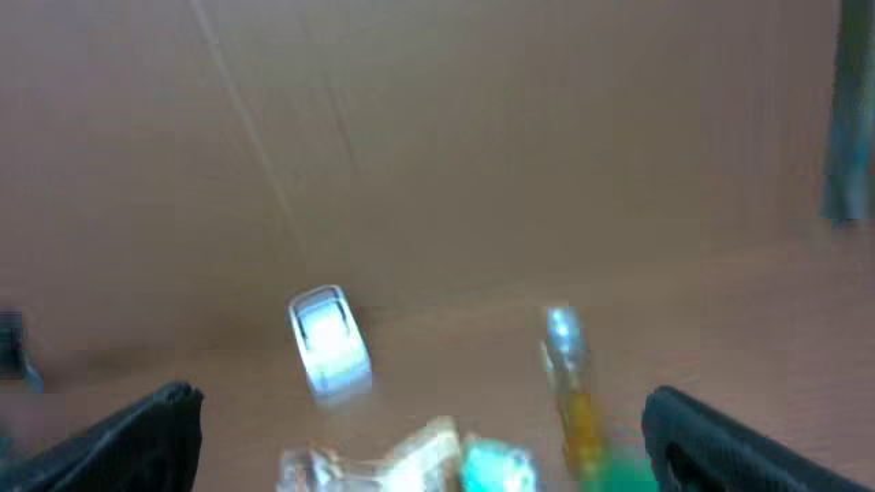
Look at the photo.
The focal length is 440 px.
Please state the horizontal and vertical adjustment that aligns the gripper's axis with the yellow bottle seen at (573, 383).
right 12.3 cm, down 20.5 cm
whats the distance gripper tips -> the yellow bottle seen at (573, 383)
about 33.6 cm
